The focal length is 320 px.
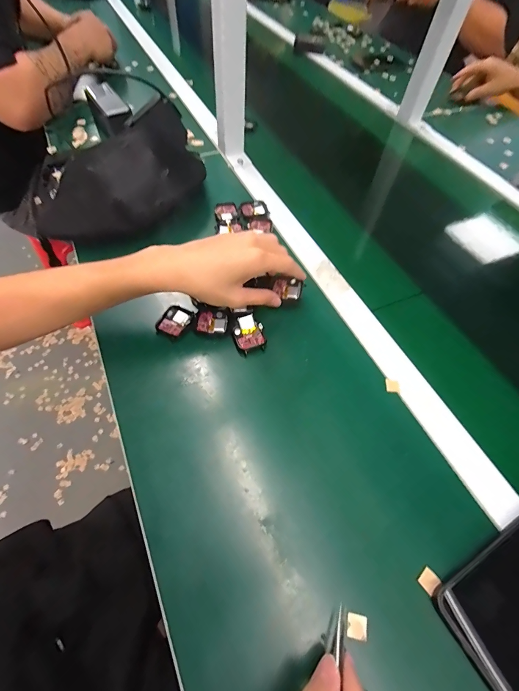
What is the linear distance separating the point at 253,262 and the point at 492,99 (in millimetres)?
960

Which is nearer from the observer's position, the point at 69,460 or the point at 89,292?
the point at 89,292

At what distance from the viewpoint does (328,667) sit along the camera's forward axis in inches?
8.72

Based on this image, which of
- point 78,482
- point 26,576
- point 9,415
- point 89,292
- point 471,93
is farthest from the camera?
point 9,415

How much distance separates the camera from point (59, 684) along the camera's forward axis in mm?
340

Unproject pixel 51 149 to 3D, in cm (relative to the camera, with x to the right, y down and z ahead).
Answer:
(-39.5, -37.3, 59.8)

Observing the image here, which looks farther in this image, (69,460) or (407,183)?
(407,183)

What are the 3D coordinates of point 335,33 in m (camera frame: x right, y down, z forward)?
(0.246, -1.015, 1.044)

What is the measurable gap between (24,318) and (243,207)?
356 mm

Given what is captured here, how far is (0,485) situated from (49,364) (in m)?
0.413

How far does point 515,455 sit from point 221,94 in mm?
877

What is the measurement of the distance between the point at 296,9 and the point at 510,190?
119.4cm

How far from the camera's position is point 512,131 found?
759mm

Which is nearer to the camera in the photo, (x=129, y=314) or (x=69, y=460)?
(x=129, y=314)

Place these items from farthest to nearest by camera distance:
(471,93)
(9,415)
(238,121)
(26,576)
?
(9,415) → (471,93) → (238,121) → (26,576)

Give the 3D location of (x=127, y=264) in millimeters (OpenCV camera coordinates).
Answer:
(-137, -84, 327)

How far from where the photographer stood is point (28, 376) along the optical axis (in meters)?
1.122

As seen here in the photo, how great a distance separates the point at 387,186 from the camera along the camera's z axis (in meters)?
0.863

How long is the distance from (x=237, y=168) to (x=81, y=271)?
0.400 metres

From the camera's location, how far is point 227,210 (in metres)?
0.511

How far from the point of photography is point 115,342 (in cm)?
39.6

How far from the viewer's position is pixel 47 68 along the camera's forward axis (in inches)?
23.70

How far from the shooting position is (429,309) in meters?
0.905
